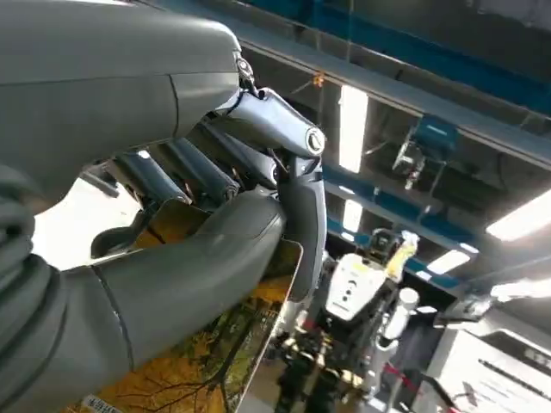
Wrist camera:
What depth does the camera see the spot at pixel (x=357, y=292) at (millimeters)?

1949 mm.

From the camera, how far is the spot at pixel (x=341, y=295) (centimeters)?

197.9 cm.

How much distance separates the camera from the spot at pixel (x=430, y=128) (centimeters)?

215.4 cm.

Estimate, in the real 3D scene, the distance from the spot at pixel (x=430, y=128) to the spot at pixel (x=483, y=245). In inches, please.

85.3 in.

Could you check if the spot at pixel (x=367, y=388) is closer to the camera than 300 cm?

Yes.

